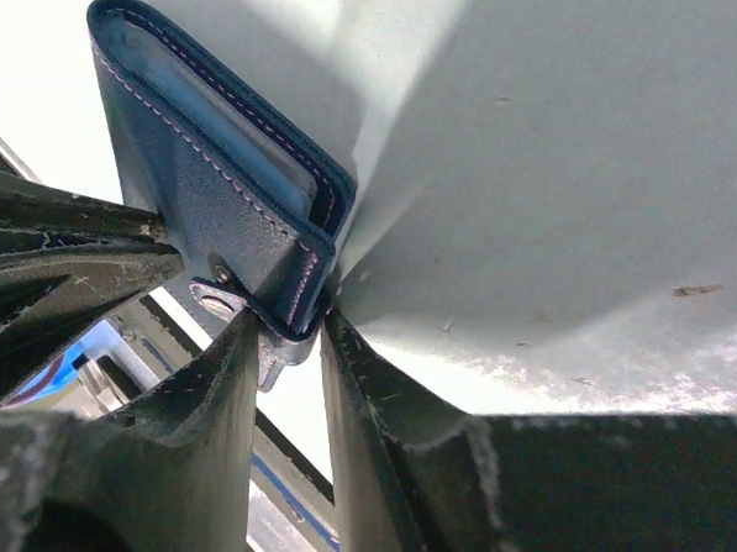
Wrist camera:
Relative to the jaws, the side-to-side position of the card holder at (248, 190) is 0.8 cm to the left.
